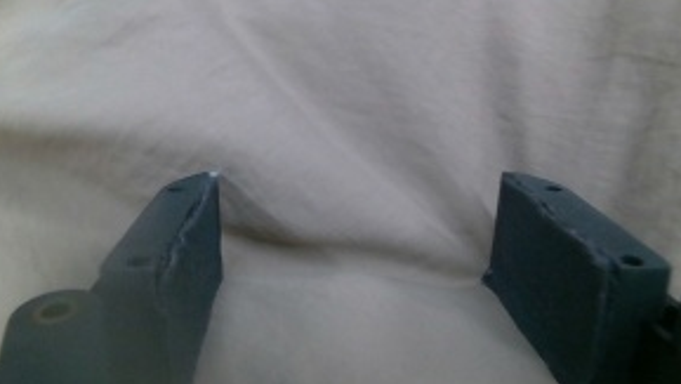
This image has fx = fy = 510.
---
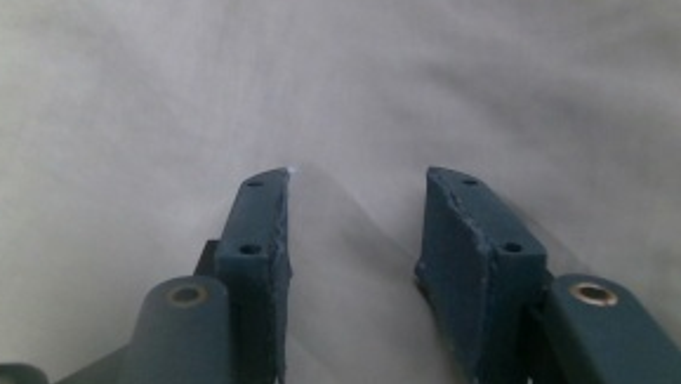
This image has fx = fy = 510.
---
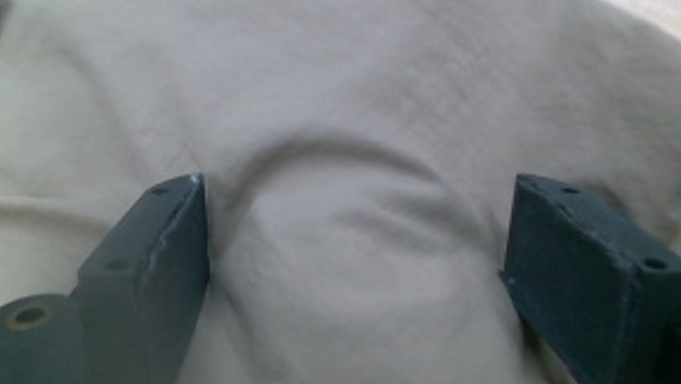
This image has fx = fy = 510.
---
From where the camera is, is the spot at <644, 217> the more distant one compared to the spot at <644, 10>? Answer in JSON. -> {"answer": false}
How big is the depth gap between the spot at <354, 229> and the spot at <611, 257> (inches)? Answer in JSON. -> {"answer_in": 1.8}
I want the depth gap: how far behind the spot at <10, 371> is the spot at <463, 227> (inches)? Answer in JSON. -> {"answer_in": 2.6}
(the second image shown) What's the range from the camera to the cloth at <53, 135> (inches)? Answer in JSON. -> {"answer_in": 6.0}
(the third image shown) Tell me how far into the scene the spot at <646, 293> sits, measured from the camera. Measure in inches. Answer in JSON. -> {"answer_in": 2.7}
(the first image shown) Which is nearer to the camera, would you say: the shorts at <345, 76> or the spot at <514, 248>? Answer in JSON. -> {"answer": "spot at <514, 248>"}
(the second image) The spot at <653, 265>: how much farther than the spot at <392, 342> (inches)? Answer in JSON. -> {"answer_in": 0.8}
